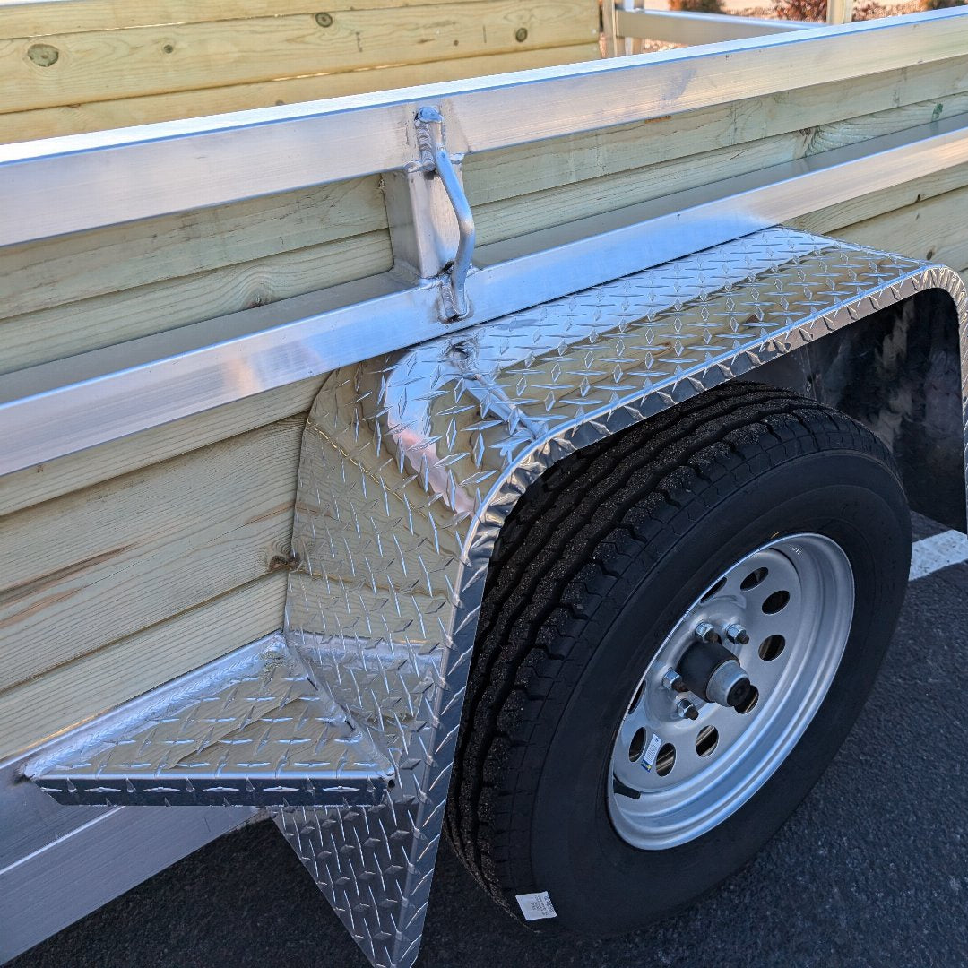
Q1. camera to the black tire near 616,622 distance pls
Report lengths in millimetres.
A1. 1533

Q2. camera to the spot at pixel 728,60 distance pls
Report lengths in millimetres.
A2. 1676

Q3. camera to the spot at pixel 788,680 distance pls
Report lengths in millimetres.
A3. 1978

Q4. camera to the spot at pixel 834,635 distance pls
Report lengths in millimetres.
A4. 1960

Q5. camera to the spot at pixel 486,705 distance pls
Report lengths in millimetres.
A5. 1547

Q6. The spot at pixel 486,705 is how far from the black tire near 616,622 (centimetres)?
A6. 17.3

